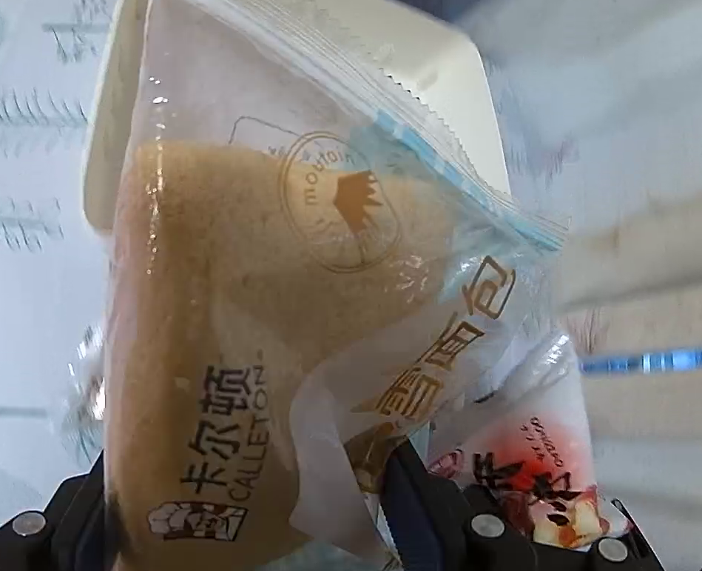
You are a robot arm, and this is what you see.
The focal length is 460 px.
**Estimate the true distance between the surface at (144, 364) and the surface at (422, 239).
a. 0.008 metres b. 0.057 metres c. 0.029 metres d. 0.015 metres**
b

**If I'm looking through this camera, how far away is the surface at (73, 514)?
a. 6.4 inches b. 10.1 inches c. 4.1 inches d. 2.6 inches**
d

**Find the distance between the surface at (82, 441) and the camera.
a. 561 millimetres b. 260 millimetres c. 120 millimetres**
b

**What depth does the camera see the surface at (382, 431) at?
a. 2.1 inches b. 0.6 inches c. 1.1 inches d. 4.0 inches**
d

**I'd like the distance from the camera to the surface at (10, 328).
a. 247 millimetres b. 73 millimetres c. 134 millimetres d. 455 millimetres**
a

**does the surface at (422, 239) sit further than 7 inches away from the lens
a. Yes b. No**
b

